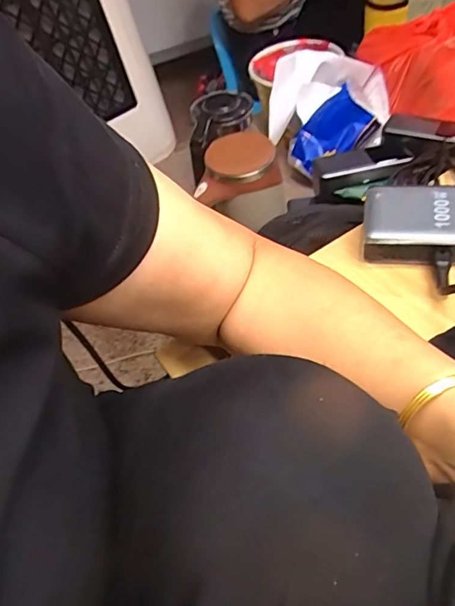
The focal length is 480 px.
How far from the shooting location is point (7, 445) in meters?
0.184

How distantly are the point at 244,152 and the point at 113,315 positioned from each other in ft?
1.439

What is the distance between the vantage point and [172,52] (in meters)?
2.049

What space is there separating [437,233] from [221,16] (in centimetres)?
132.6

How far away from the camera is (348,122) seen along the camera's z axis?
2.399 ft

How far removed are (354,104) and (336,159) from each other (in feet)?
0.355

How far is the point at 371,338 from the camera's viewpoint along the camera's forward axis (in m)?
0.237

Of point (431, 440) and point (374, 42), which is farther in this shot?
point (374, 42)

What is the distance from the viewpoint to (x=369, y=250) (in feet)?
1.311

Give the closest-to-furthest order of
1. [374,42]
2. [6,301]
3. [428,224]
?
[6,301], [428,224], [374,42]

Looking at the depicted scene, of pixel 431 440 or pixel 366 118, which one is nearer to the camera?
pixel 431 440

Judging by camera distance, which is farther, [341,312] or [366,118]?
[366,118]

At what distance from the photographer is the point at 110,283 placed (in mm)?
245

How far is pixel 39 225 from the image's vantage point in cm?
19.4

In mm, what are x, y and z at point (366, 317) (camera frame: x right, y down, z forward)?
(75, 9, 249)

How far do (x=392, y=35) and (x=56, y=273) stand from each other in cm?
73.0

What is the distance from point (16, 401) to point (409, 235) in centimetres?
31.6

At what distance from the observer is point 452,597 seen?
12.9cm

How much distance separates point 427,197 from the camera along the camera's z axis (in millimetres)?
409

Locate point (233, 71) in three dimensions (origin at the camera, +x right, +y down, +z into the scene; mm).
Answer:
(39, -639, 1526)

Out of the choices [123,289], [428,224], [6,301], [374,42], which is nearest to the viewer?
[6,301]

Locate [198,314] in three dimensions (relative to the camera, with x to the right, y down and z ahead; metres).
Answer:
(-0.015, 0.010, 0.291)
